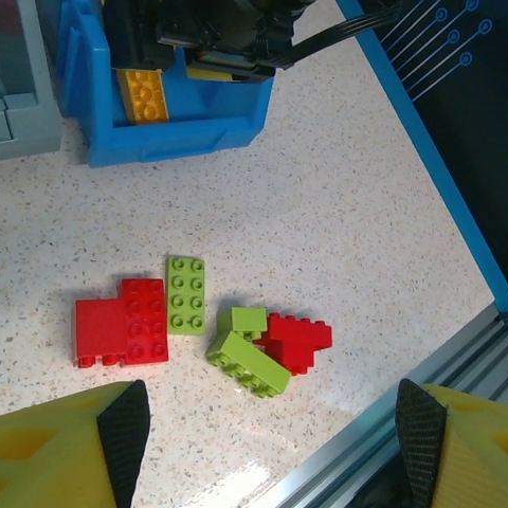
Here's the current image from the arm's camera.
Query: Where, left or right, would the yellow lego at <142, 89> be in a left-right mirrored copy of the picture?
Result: Right
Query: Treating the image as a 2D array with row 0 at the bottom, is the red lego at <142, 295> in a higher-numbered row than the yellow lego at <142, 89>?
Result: No
